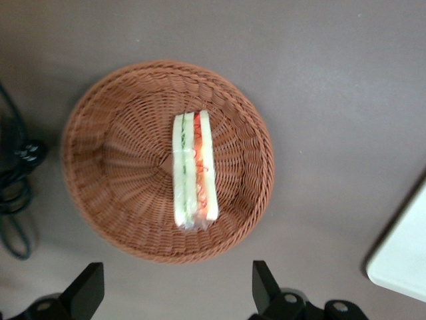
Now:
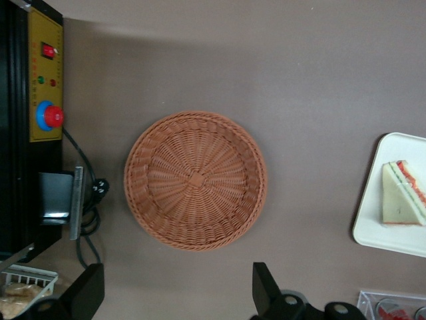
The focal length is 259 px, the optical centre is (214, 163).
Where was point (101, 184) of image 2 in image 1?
[32, 149]
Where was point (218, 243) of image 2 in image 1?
[188, 258]
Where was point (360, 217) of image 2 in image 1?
[382, 250]
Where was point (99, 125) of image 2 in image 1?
[35, 58]
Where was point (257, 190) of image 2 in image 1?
[256, 196]
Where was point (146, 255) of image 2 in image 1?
[92, 248]
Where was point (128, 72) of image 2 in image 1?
out of view
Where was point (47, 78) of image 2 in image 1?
out of view
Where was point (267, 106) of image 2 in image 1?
[294, 75]
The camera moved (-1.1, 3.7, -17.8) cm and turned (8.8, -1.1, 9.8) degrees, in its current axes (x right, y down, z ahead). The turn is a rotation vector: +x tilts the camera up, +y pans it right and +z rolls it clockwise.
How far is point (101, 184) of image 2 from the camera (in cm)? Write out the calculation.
Same point in image 1: (32, 149)
Lens distortion: small
Corrected for the turn = (32, 149) rotated by (-8.8, 1.1, -9.8) degrees = (41, 219)
Disparity in x = 41 - 101 = -60 px
Pixels from centre = 41 - 214 = -173 px
Depth = (focal length * move right - pixels from centre * move ahead) / disparity = (259 * (-1.1) - (-173) * (-17.8)) / (-60) = (-284.9 - 3079.4) / (-60) = -3364.3 / (-60) = 56.1 cm
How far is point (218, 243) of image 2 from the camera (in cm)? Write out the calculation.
Same point in image 1: (188, 258)
Lens distortion: small
Corrected for the turn = (188, 258) rotated by (-8.8, 1.1, -9.8) degrees = (213, 309)
Disparity in y = 309 - 243 = 66 px
Pixels from centre = 309 - 163 = 146 px
Depth = (focal length * move down - pixels from centre * move ahead) / disparity = (259 * 3.7 - 146 * (-17.8)) / 66 = (958.3 - (-2598.8)) / 66 = 3557.1 / 66 = 53.9 cm
